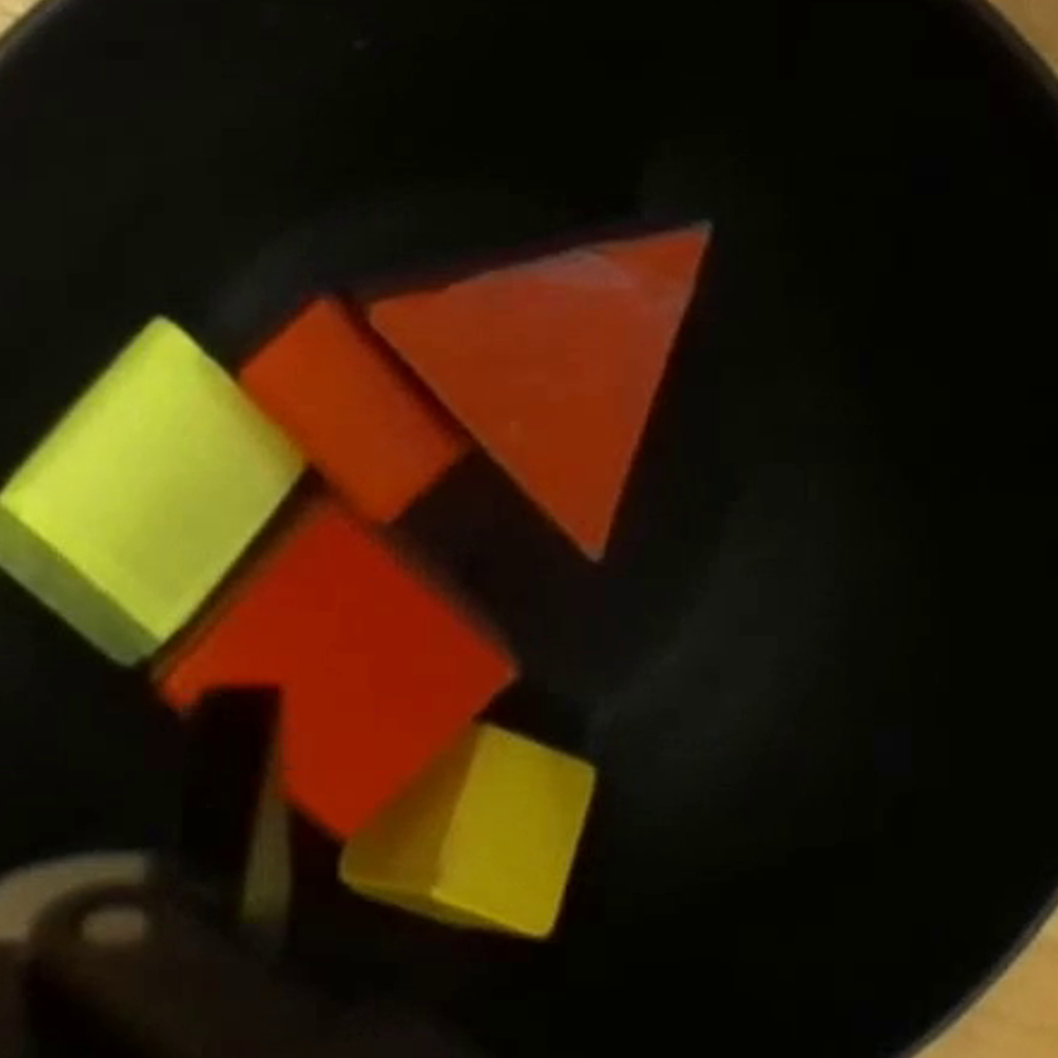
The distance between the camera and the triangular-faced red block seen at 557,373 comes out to 22.8 cm.
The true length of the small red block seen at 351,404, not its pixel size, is 2.8 cm.
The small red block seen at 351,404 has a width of 1.7 cm.
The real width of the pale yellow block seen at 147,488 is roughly 4.0 cm.
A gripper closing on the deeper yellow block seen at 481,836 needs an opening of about 2.8 cm.
